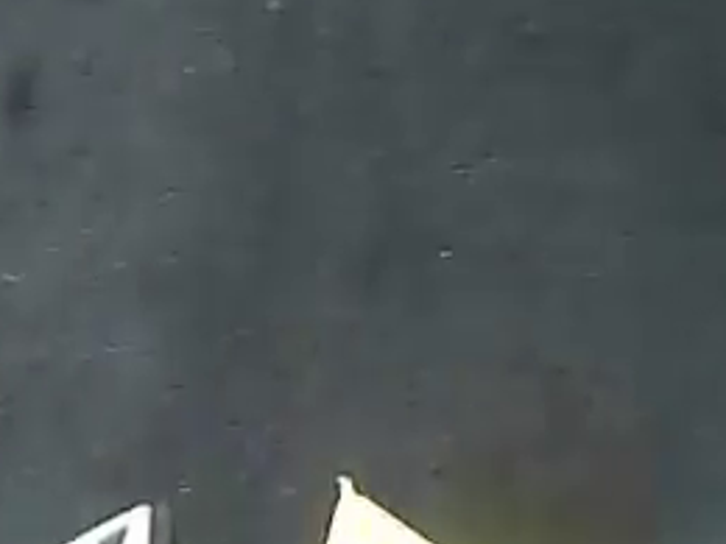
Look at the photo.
distance camera the point at (247, 397)
1: 9 cm
2: 18 cm
=> 2
distance camera the point at (152, 249)
1: 19 cm
2: 30 cm
=> 1
distance camera the point at (607, 305)
1: 8 cm
2: 18 cm
=> 2
distance camera the point at (679, 57)
1: 19 cm
2: 8 cm
=> 1
distance camera the point at (375, 252)
1: 166 cm
2: 79 cm
3: 18 cm
4: 38 cm
=> 3
distance camera the point at (520, 62)
1: 36 cm
2: 19 cm
=> 2
If I drew a straight line from the point at (375, 252) to the point at (152, 249), how long would it be?
1: 3 cm
2: 1 cm
3: 2 cm
4: 6 cm
=> 1
The point at (29, 458): less than 32 cm from camera?
1: Yes
2: No
=> 1
